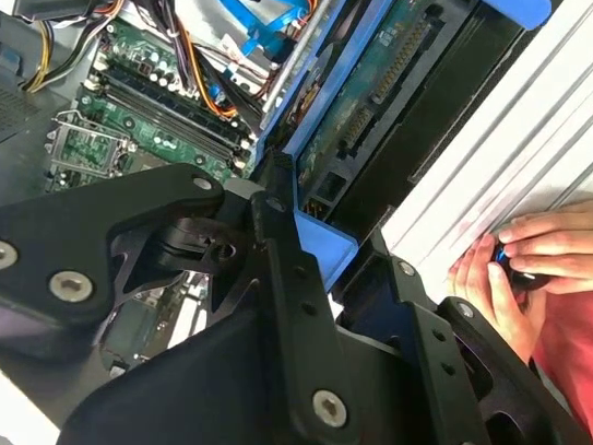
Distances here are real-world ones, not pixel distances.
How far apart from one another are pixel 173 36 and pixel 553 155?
0.384m

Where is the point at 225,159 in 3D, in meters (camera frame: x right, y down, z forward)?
(-0.069, -0.062, 0.423)

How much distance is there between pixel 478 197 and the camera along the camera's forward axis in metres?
0.471

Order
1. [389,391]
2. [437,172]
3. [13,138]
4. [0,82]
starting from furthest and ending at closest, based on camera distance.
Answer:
[437,172] → [0,82] → [13,138] → [389,391]

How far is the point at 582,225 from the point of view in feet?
1.394

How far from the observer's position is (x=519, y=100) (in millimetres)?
418

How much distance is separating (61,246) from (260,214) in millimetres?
49

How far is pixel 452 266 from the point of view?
20.24 inches

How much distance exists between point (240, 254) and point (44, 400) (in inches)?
2.26

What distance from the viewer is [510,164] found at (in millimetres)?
452

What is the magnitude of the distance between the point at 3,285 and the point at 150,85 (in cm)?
36.7

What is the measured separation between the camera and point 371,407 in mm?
75

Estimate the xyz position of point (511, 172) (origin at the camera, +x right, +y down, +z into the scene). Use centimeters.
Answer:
(22.5, -5.3, 45.6)

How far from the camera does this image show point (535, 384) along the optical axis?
99mm

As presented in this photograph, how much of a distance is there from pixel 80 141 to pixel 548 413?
0.439 m

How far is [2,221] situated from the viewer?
0.069 metres

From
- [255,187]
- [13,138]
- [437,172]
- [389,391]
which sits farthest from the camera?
[437,172]

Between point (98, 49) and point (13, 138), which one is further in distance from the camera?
point (98, 49)

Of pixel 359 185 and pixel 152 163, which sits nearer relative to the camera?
pixel 359 185

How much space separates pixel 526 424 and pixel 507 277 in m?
0.401

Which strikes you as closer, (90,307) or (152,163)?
(90,307)

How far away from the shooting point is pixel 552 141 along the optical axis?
1.438ft

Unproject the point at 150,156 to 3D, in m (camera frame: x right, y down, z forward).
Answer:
(-0.146, -0.065, 0.428)
